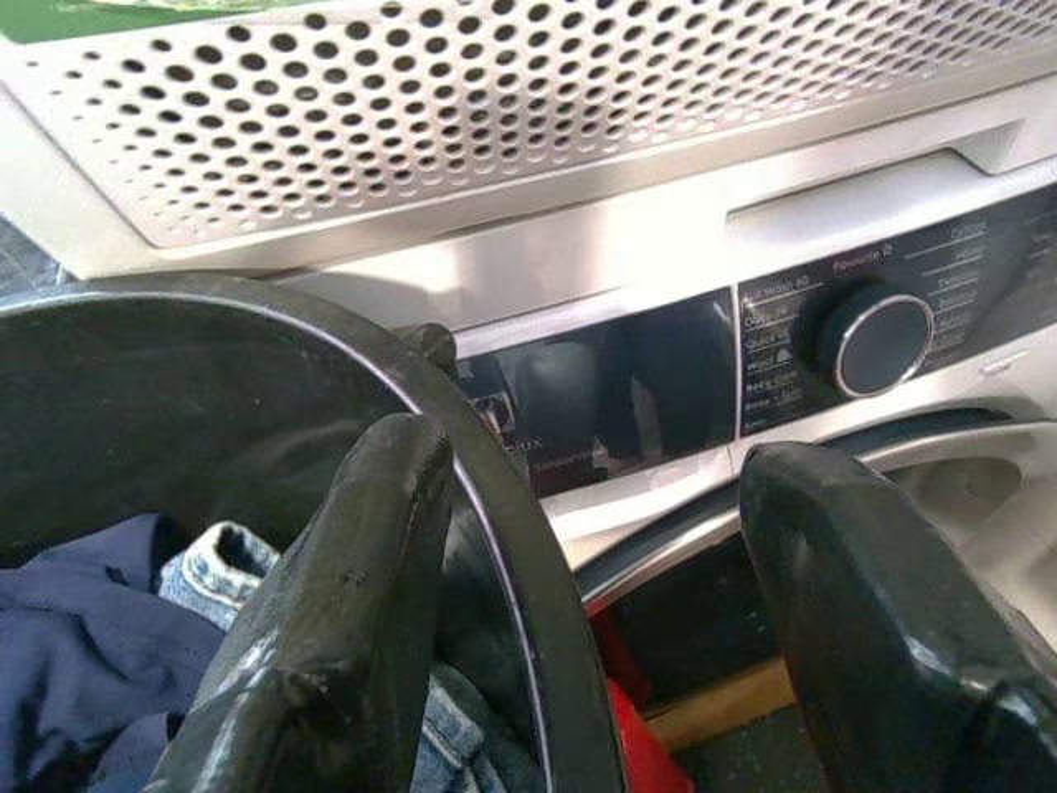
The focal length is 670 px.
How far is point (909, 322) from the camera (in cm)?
29.1
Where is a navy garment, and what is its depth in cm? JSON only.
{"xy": [104, 661], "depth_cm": 21.5}
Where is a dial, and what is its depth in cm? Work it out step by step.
Location: (876, 339)
Endpoints: (832, 383), (917, 298)
Apparent span = √((917 - 832)² + (383 - 298)²) = 120 px
Actual span ≈ 5.1 cm
Distance from the camera = focal length × actual span / apparent span = 670 × 5.1 / 120 = 28.5 cm
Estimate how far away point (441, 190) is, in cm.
19.2
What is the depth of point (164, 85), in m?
0.140
